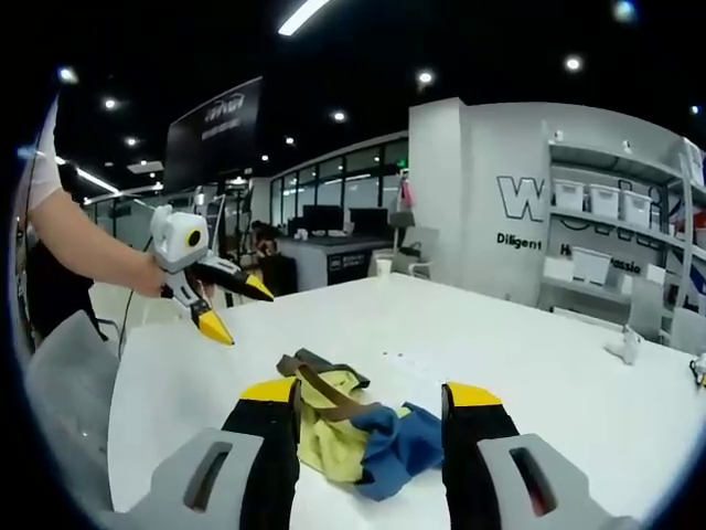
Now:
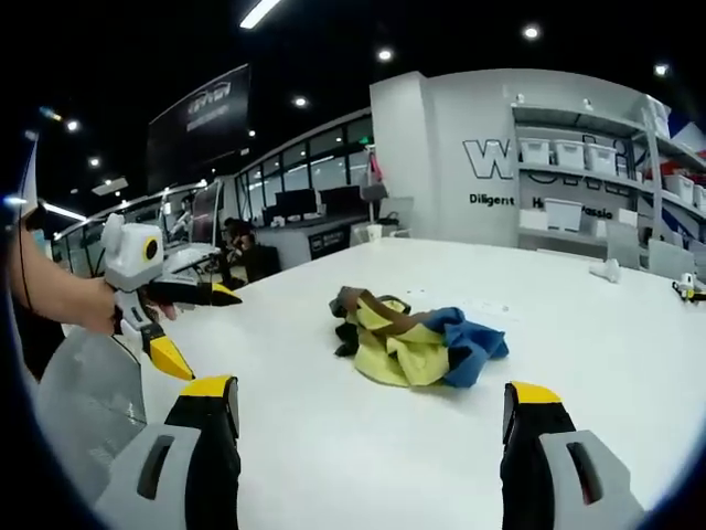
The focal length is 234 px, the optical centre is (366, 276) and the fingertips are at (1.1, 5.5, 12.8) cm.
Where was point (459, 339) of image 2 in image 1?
[384, 451]
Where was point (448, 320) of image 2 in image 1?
[377, 426]
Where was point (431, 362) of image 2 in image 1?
[353, 460]
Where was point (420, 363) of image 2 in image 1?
[342, 456]
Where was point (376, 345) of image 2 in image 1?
[311, 419]
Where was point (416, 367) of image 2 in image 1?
[335, 458]
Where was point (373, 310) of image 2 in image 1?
[312, 385]
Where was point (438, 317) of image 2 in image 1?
[367, 419]
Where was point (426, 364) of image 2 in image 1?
[347, 460]
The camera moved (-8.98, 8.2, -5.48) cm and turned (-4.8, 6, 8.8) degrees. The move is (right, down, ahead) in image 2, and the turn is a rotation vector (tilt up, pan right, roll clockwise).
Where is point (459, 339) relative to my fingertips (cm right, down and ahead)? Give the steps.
Same point in image 1: (384, 451)
Lens distortion: too large to triangulate
Depth ≈ 24.8 cm
Right of the camera ≈ 10.8 cm
Down from the camera ≈ 7.2 cm
Offset = (right, down, depth) − fingertips = (10.8, 7.2, 24.8) − (1.1, 5.5, 12.8) = (9.7, 1.7, 12.0) cm
Between the fingers? no
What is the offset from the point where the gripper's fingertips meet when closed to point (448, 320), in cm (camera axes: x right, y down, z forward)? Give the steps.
Same point in image 1: (377, 426)
Lens distortion: too large to triangulate
Depth ≈ 27.8 cm
Right of the camera ≈ 10.4 cm
Down from the camera ≈ 5.5 cm
Offset = (right, down, depth) − fingertips = (10.4, 5.5, 27.8) − (1.1, 5.5, 12.8) = (9.3, 0.0, 15.0) cm
Between the fingers? no
